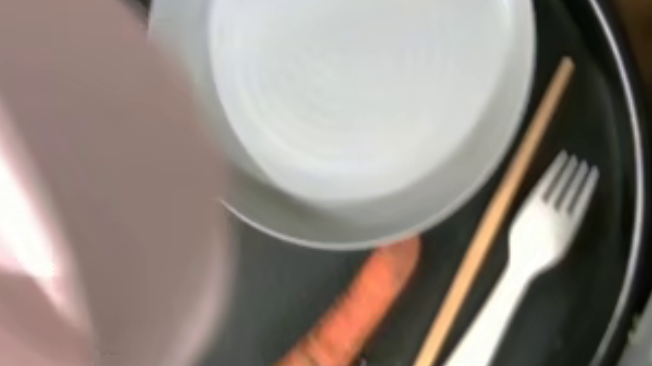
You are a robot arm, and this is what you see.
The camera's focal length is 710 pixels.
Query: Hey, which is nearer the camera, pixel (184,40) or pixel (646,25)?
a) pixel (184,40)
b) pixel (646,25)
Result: b) pixel (646,25)
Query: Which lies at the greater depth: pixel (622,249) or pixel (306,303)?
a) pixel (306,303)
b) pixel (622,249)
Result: a) pixel (306,303)
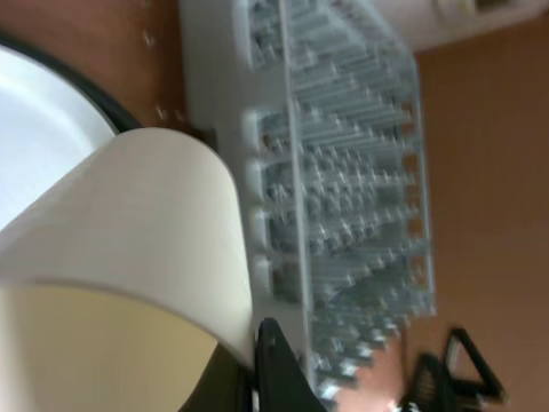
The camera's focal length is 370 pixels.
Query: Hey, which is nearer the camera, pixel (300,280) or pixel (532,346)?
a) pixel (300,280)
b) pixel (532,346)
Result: a) pixel (300,280)
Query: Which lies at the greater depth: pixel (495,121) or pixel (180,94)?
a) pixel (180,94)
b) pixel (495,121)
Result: b) pixel (495,121)
